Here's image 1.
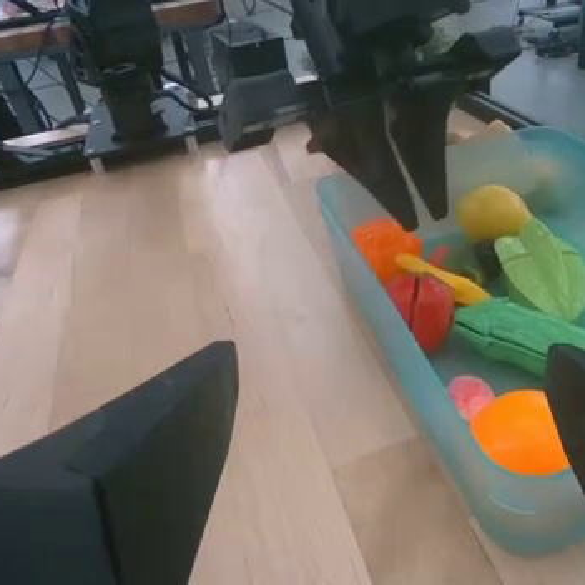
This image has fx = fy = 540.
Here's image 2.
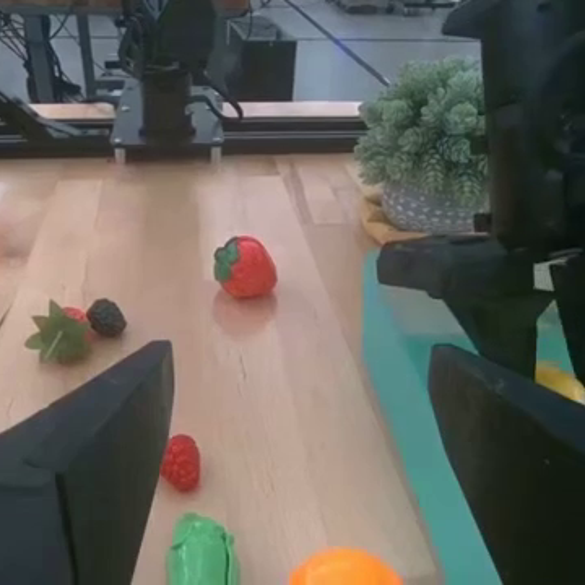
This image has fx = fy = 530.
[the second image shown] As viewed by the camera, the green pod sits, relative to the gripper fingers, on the left.
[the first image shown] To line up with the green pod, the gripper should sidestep right.
